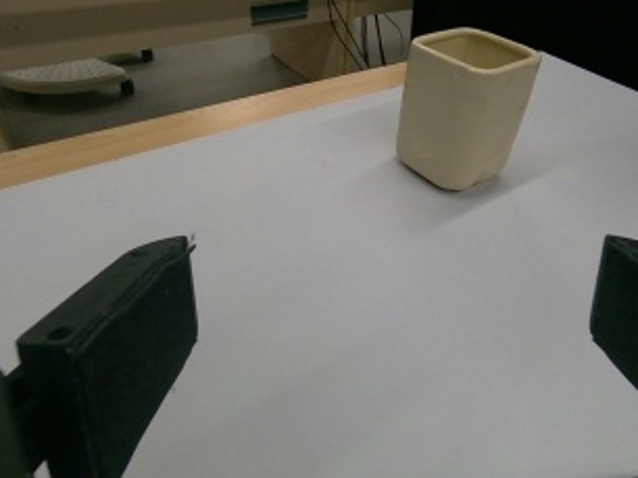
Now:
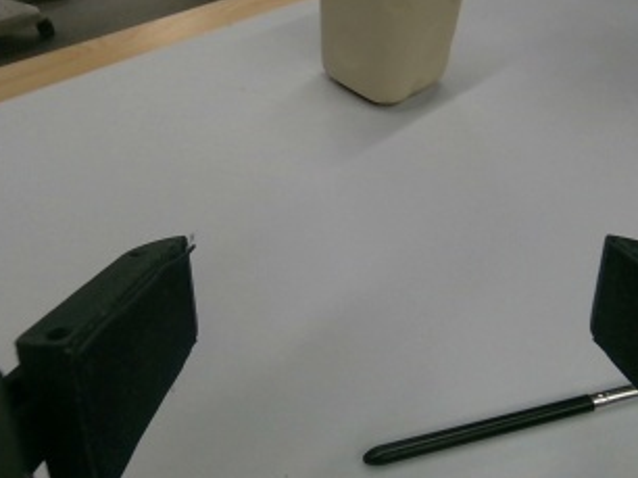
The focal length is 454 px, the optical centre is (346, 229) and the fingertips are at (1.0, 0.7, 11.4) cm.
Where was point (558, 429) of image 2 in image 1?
out of view
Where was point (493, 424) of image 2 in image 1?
out of view
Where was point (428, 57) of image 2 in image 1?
[493, 153]
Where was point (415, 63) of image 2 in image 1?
[481, 157]
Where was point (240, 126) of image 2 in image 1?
[319, 198]
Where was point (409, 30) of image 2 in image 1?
[480, 130]
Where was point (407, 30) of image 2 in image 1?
[478, 130]
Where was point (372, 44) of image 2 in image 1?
[445, 139]
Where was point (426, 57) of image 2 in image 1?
[491, 153]
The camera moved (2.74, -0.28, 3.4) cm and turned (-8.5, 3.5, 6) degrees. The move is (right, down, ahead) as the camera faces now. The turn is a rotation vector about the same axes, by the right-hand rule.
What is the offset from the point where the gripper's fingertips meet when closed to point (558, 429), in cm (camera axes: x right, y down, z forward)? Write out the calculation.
In image 1: out of view, so can't triangulate
Estimated depth ≈ 19.5 cm
Right of the camera = (x - centre x) × depth / focal length = (558 - 346) × 19.5 / 454 = 9.1 cm
Down from the camera = (y - centre y) × depth / focal length = (429 - 229) × 19.5 / 454 = 8.6 cm
From the fingertips = (right, down, depth) - fingertips = (9.1, 8.6, 19.5) - (1.0, 0.7, 11.4) = (8.1, 7.9, 8.1) cm
Between the fingers? no
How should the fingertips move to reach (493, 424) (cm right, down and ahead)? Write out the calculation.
In image 1: out of view, so can't triangulate
Estimated depth ≈ 19.4 cm
Right of the camera = (x - centre x) × depth / focal length = (493 - 346) × 19.4 / 454 = 6.3 cm
Down from the camera = (y - centre y) × depth / focal length = (424 - 229) × 19.4 / 454 = 8.3 cm
From the fingertips = (right, down, depth) - fingertips = (6.3, 8.3, 19.4) - (1.0, 0.7, 11.4) = (5.3, 7.6, 8.0) cm
Between the fingers? no
